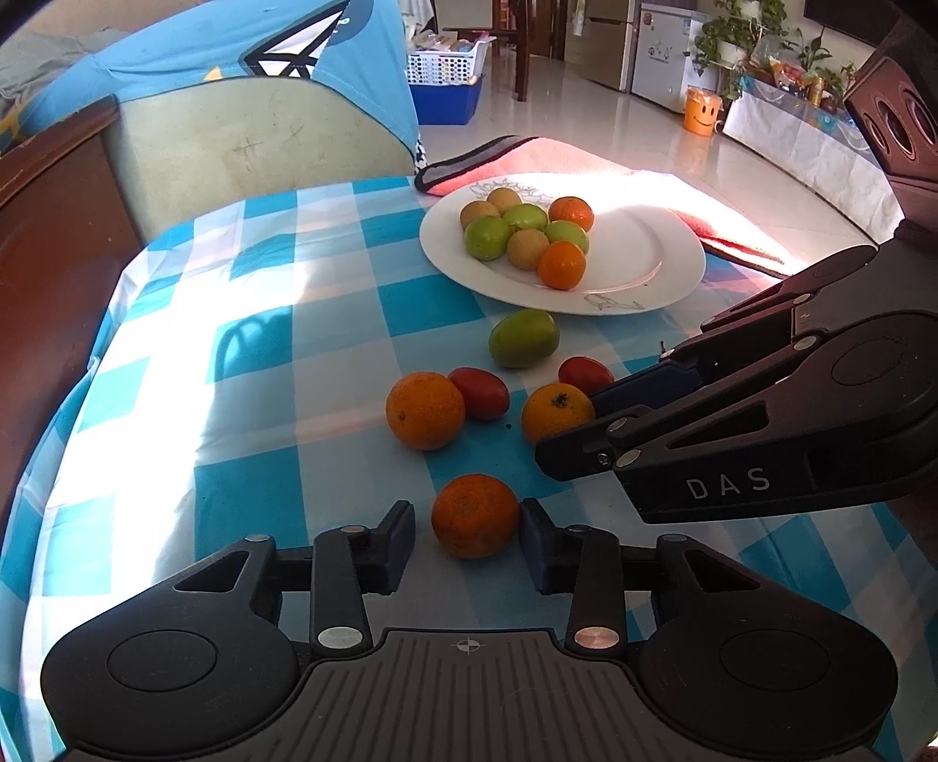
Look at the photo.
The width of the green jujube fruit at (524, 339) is 1.4 inches.
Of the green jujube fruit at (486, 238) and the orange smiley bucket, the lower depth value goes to the green jujube fruit.
